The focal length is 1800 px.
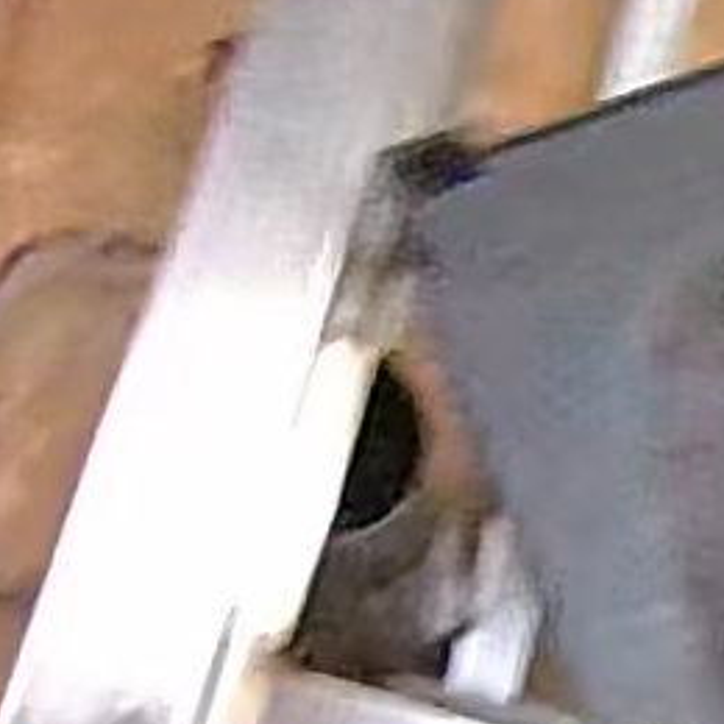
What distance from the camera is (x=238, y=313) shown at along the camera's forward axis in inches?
16.84

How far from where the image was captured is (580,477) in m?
0.408

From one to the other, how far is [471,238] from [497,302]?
17mm

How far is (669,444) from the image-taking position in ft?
1.340

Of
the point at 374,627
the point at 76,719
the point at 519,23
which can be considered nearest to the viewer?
the point at 76,719

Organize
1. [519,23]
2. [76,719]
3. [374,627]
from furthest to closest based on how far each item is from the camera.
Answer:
[519,23]
[374,627]
[76,719]

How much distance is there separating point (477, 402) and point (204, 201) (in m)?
0.080

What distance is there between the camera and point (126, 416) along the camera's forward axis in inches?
16.51

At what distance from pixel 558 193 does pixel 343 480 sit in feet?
0.285

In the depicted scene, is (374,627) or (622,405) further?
(374,627)

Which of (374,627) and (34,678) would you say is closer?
(34,678)

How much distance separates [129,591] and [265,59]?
13.1 centimetres

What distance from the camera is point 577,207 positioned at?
16.42 inches

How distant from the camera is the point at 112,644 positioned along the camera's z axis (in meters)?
0.411

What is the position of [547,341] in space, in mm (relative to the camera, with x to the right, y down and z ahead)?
(43, -5, 413)

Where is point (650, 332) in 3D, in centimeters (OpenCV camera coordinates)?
(6.7, -0.7, 41.3)

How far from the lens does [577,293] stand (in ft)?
1.359

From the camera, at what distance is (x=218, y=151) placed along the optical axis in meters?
0.431

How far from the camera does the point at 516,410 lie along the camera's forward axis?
0.412 meters

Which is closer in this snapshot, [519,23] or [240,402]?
[240,402]

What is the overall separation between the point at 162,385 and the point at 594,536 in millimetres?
105

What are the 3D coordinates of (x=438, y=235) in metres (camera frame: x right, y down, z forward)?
(0.018, -0.030, 0.424)

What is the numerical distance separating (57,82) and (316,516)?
0.390m
